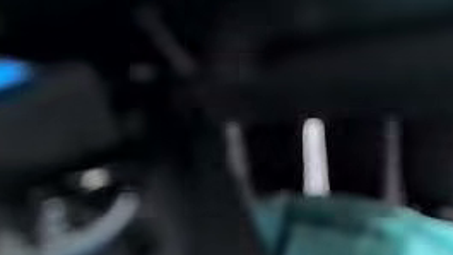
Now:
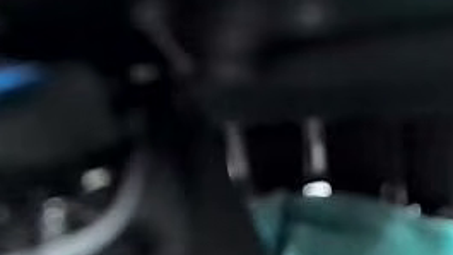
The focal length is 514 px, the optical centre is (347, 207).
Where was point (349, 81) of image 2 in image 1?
on the gripper
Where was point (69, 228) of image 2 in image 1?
on the gripper
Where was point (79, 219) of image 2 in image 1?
on the gripper
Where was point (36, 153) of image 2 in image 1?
on the gripper
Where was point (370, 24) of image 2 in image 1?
on the gripper
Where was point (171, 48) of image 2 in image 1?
on the gripper
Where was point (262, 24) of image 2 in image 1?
on the gripper
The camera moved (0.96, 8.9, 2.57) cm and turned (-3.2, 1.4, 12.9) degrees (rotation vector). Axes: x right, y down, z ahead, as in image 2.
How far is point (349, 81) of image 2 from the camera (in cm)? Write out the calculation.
In image 1: it moves with the camera, so can't triangulate
Estimated depth ≈ 7.5 cm
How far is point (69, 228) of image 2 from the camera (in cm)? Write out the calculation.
In image 1: it moves with the camera, so can't triangulate
Estimated depth ≈ 6.1 cm
